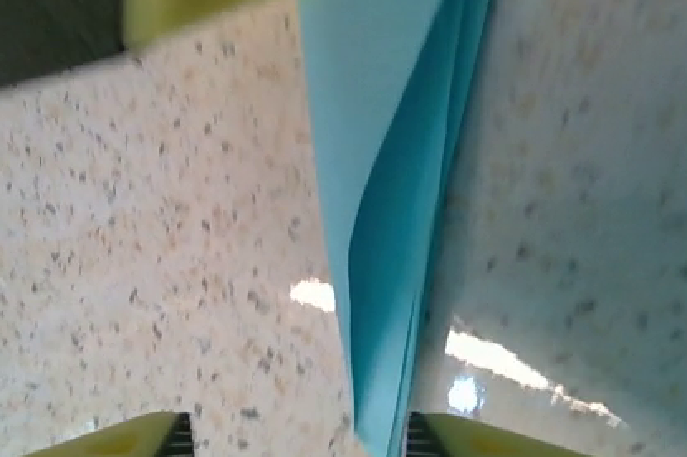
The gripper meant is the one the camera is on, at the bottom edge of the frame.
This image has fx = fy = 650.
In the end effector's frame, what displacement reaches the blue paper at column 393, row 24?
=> 0.6 inches to the right, 2.0 inches up, 1.9 inches forward
